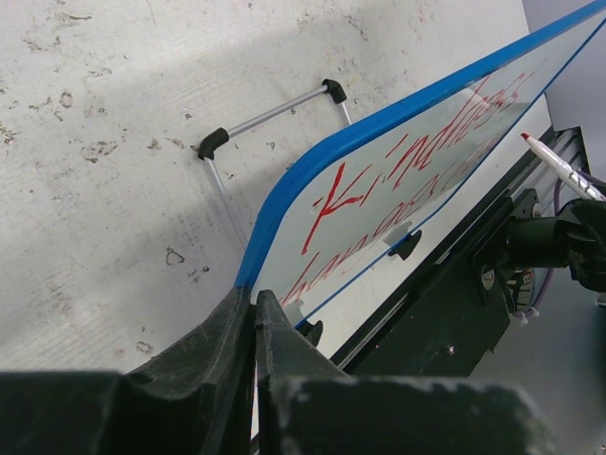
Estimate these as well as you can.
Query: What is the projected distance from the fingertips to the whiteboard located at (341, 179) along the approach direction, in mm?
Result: 18 millimeters.
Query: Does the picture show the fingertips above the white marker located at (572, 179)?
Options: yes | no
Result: no
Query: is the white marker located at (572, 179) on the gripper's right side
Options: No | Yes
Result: Yes
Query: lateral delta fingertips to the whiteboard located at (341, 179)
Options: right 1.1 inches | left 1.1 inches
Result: right 1.1 inches
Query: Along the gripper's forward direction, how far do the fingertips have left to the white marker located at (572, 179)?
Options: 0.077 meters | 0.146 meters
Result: 0.146 meters
